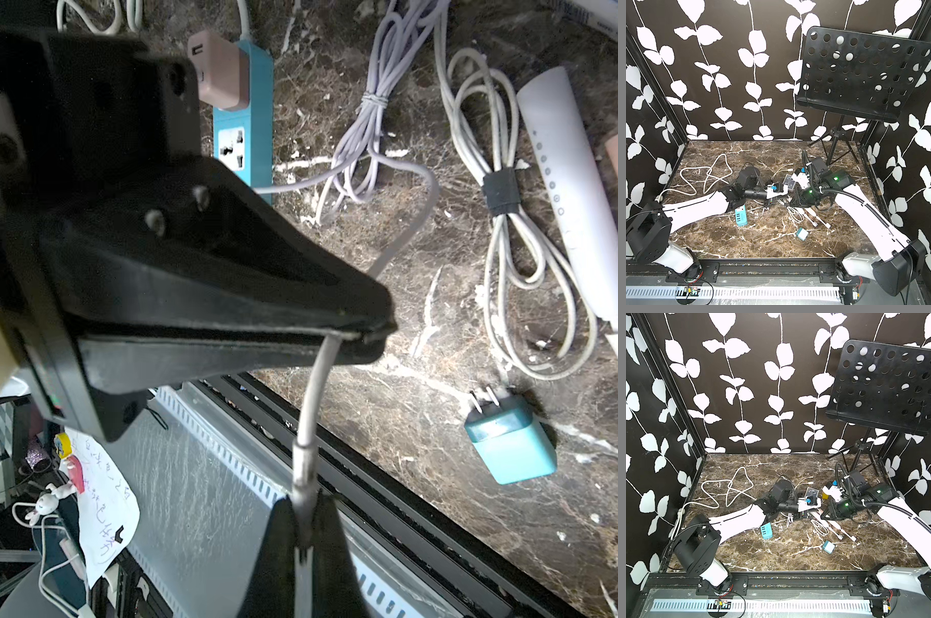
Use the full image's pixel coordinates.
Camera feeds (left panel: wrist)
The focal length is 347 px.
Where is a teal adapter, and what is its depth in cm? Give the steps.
Location: (510, 438)
Edge pixels: (479, 456), (538, 420)
Span in pixels = sqrt((538 - 479)^2 + (456 - 420)^2) = 69 px
Actual span: about 4.4 cm
Depth = focal length * actual span / span in pixels = 347 * 4.4 / 69 = 22.1 cm
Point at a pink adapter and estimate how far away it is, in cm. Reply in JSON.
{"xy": [220, 75], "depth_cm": 27.2}
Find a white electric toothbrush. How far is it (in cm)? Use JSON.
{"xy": [574, 214], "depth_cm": 19.9}
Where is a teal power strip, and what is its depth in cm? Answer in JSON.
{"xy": [242, 123], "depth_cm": 31.1}
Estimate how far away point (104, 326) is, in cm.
8.9
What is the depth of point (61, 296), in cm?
8.2
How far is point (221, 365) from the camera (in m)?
0.092
